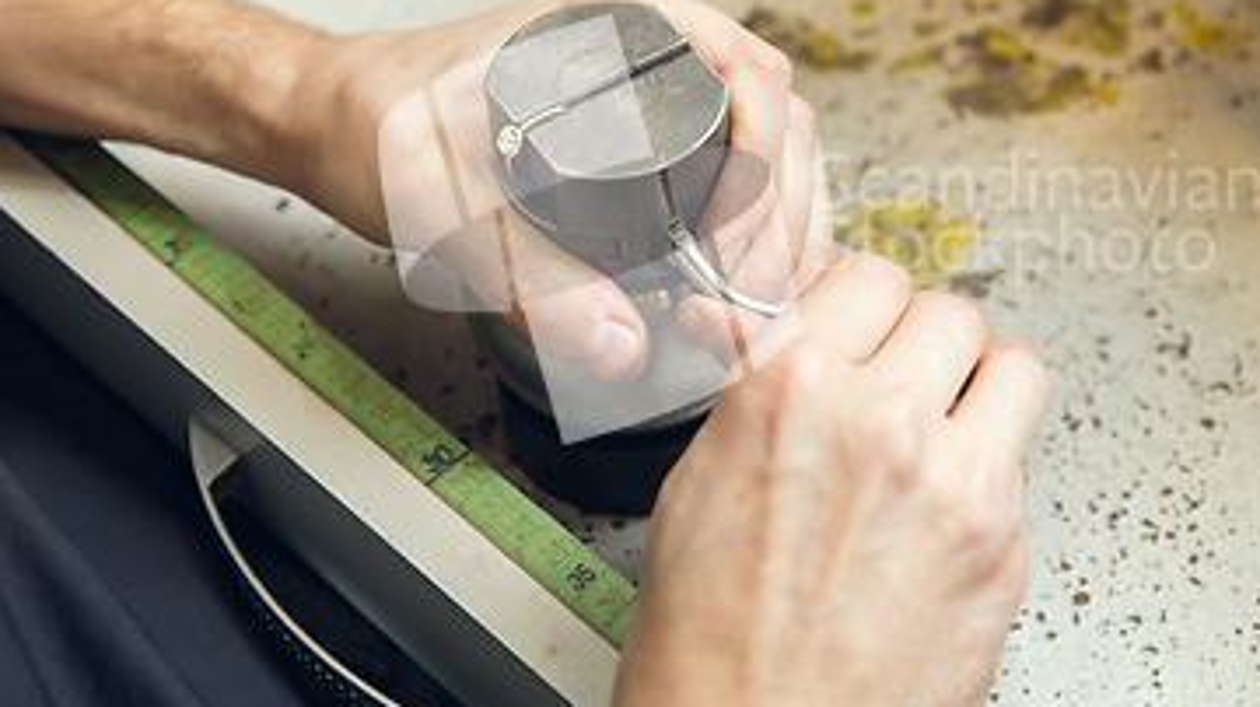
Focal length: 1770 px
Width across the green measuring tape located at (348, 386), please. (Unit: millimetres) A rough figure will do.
14 millimetres
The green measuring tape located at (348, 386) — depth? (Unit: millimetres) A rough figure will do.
493 millimetres
